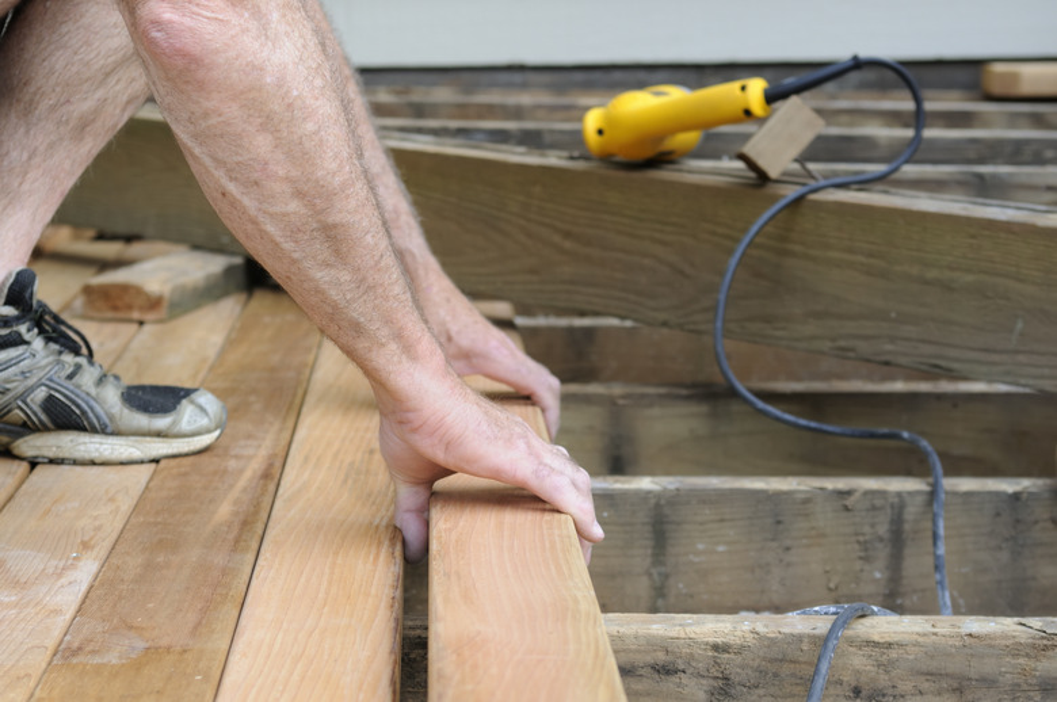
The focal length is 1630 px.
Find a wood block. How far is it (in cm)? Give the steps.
Location: (163, 286)
Endpoints: (84, 302), (245, 269)
Span in the image = √((245 - 84)² + (302 - 269)²) = 164 px
Real span ≈ 18.8 cm
Depth = focal length · real span / span in the image = 1630 · 18.8 / 164 = 186.9 cm
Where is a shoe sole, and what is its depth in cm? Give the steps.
Location: (105, 449)
Endpoints: (7, 449), (218, 435)
Span in the image = √((218 - 7)² + (449 - 435)²) = 211 px
Real span ≈ 18.6 cm
Depth = focal length · real span / span in the image = 1630 · 18.6 / 211 = 143.7 cm
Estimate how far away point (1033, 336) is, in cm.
161.0
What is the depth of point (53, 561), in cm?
126.5
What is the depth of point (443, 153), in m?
1.857
